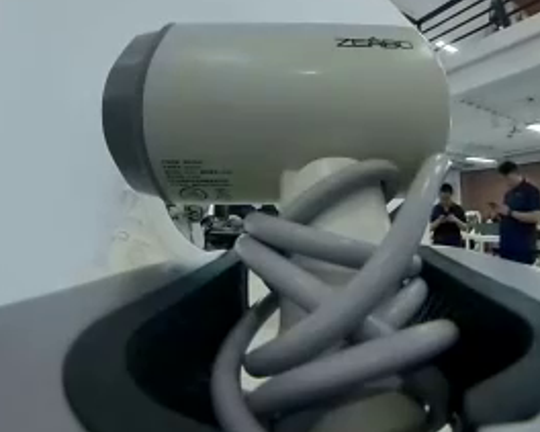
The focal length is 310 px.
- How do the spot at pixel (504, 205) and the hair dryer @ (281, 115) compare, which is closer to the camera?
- That would be the hair dryer @ (281, 115).
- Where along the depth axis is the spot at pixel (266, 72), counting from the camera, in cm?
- It's about 9.7 centimeters away.
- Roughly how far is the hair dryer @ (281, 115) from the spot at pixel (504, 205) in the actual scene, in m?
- Around 3.384 meters, point to point.
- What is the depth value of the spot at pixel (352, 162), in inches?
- That's 4.1 inches.
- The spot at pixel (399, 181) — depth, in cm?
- Close to 10.5 centimeters.
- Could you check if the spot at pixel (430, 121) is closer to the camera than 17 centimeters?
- Yes.
